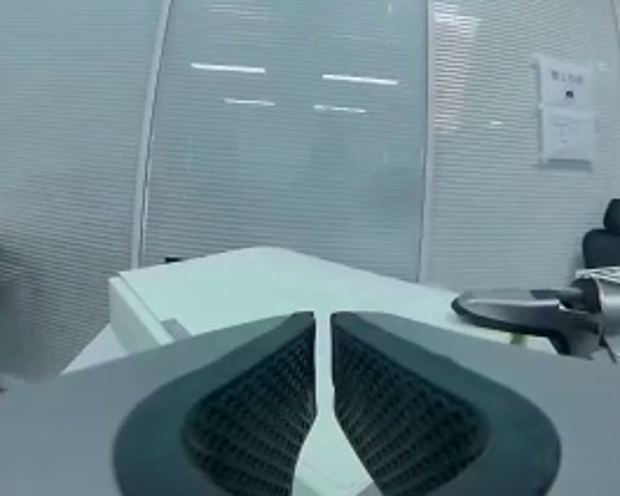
- depth of the spot at (520,132) (metres): 1.24
- the spot at (616,221) depth from viewpoint (metres): 1.20
- the spot at (410,195) observed depth (metres): 1.27
- the spot at (19,340) range from camera (metres): 1.32
- the spot at (565,260) range from camera (metres): 1.35
